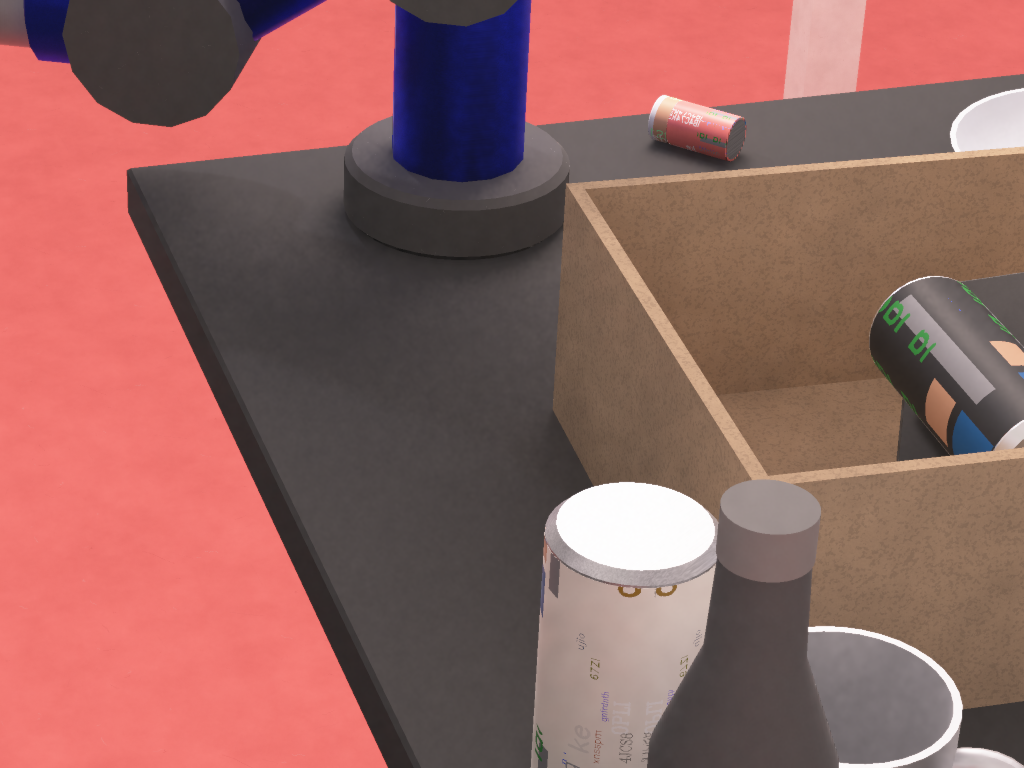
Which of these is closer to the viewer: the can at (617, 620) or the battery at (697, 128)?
can

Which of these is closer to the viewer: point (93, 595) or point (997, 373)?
point (997, 373)

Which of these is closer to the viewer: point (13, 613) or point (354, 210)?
point (354, 210)

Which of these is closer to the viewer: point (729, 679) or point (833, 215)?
point (729, 679)

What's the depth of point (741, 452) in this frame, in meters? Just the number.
1.05

